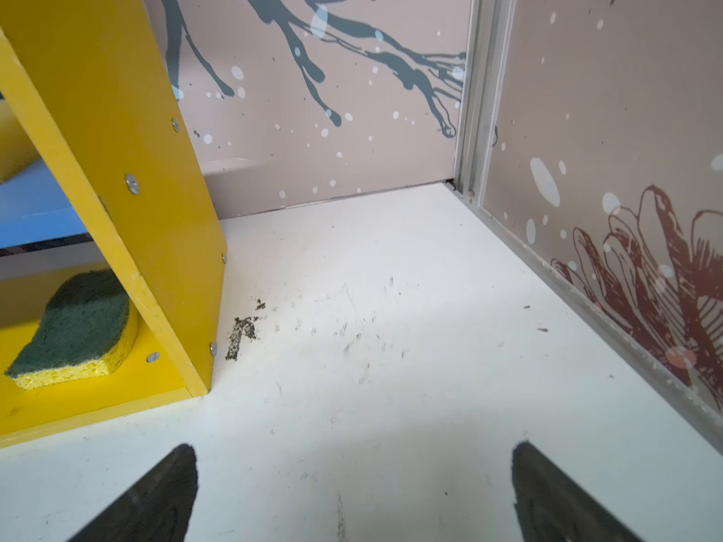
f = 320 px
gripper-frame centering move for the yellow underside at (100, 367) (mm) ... left by 184; down by 72
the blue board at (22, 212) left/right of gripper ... left
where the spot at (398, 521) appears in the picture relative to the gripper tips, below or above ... below
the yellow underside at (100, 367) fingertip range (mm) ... 231
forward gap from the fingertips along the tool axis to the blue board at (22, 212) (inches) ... 3.1
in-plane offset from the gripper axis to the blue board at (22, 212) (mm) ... left by 147; up by 48
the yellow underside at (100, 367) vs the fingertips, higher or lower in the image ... higher
